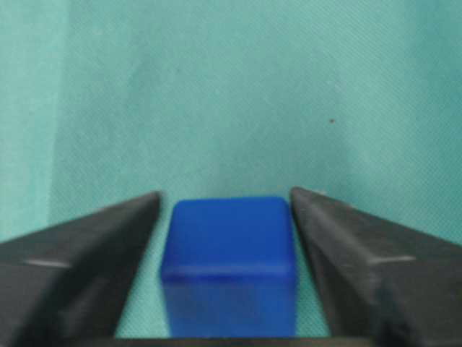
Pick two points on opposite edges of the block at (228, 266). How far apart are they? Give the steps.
Physical size ≈ 3.6 cm
Endpoints: (161, 268), (296, 266)
Size in the image = sqrt((296 - 161)^2 + (268 - 266)^2) = 135 px
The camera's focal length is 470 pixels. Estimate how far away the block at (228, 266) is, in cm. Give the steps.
Depth = focal length * physical size / size in the image = 470 * 3.6 / 135 = 12.5 cm
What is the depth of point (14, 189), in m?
0.20
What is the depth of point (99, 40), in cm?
21.1
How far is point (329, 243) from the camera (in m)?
0.11
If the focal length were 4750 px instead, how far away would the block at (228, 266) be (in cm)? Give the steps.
Depth = focal length * physical size / size in the image = 4750 * 3.6 / 135 = 126.7 cm
